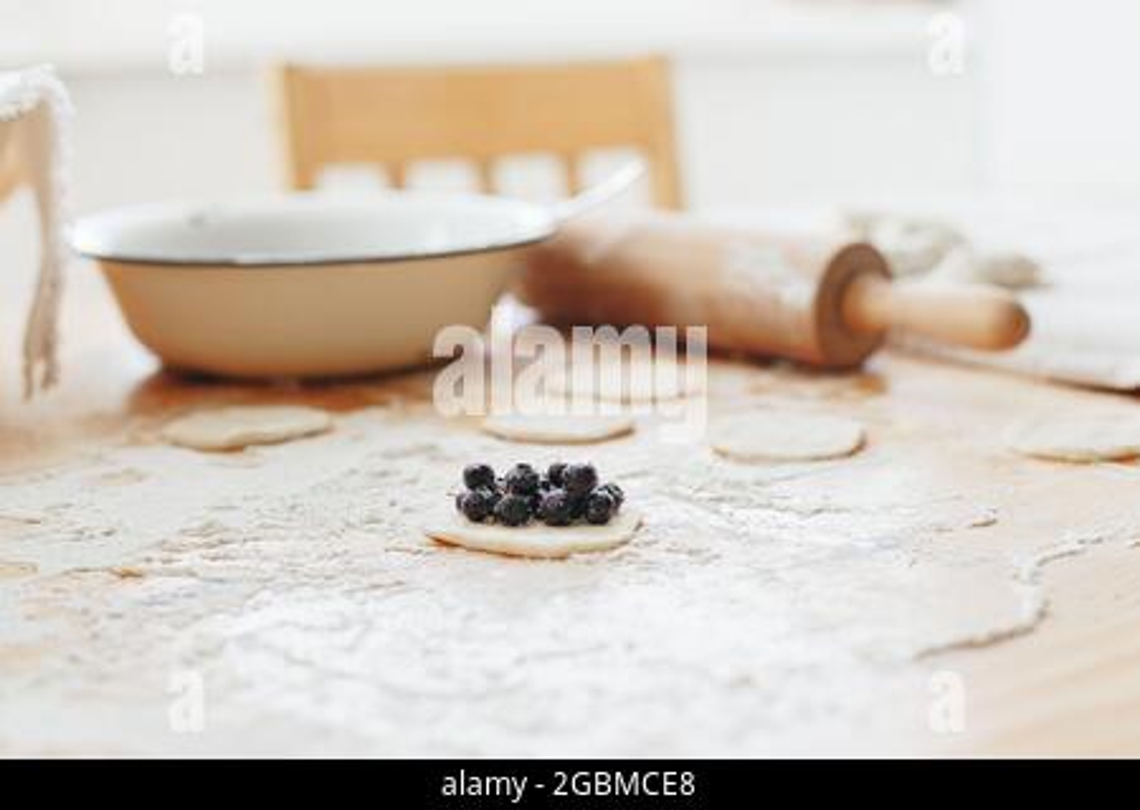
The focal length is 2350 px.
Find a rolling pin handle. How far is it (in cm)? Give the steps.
Position in the image: (936, 312)
Edge pixels: (842, 302), (1027, 325)
Size in pixels = sqrt((1027 - 842)^2 + (325 - 302)^2) = 186 px
Real size ≈ 9.8 cm
Depth = focal length * real size / size in pixels = 2350 * 9.8 / 186 = 123.8 cm
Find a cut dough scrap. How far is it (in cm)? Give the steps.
Position in the image: (535, 537)
Edge pixels: (429, 535), (637, 530)
Size in pixels = sqrt((637 - 429)^2 + (535 - 530)^2) = 208 px
Real size ≈ 8.9 cm
Depth = focal length * real size / size in pixels = 2350 * 8.9 / 208 = 100.6 cm
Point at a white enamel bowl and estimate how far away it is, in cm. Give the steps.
Position in the image: (310, 279)
Edge pixels: (112, 284), (553, 229)
Size in pixels = sqrt((553 - 112)^2 + (284 - 229)^2) = 444 px
Real size ≈ 24.3 cm
Depth = focal length * real size / size in pixels = 2350 * 24.3 / 444 = 128.6 cm
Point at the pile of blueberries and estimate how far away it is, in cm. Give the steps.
Position in the image: (538, 494)
Edge pixels: (459, 494), (624, 497)
Size in pixels = sqrt((624 - 459)^2 + (497 - 494)^2) = 165 px
Real size ≈ 7.2 cm
Depth = focal length * real size / size in pixels = 2350 * 7.2 / 165 = 102.5 cm
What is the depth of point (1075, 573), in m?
0.974
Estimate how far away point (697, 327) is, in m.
1.365
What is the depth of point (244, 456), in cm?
115.7
